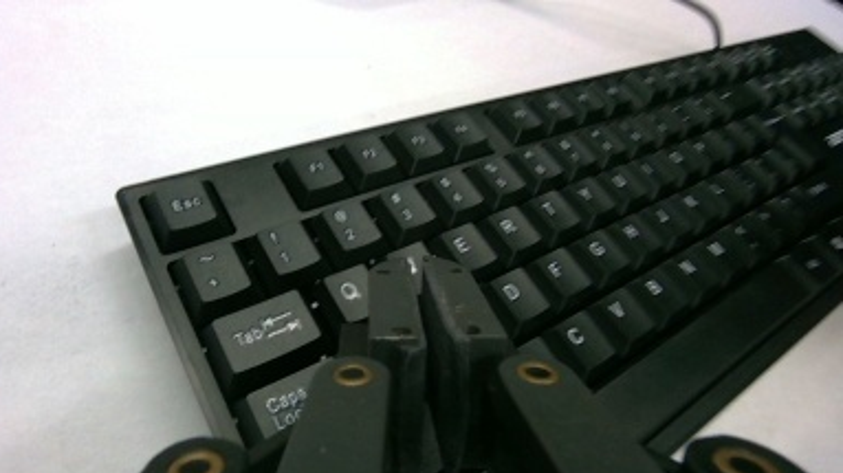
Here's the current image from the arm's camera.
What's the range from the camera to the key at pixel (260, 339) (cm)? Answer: Maybe 10.9 cm.
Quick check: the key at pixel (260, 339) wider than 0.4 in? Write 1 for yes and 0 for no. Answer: 1
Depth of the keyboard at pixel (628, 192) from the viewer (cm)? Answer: About 16.9 cm from the camera.
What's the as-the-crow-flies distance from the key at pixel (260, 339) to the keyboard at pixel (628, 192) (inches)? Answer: They're about 5.4 in apart.
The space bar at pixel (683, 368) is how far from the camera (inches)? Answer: Estimated at 5.3 in.
